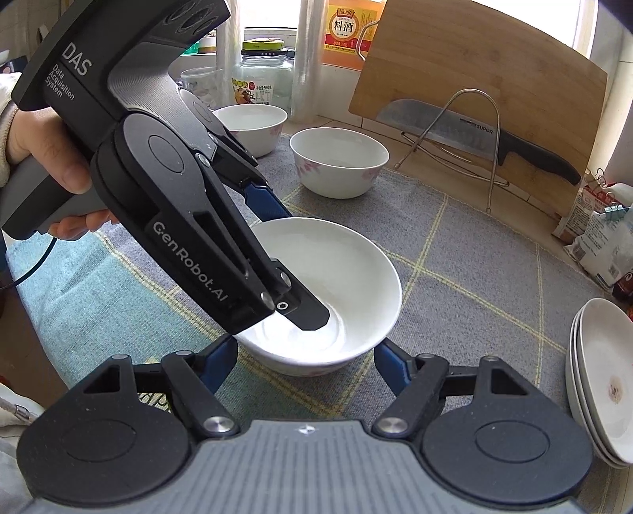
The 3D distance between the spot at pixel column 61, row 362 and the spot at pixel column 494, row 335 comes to 0.356 metres.
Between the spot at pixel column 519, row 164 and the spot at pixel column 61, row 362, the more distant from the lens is the spot at pixel column 519, row 164.
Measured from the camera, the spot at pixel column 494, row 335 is 0.212 metres away.
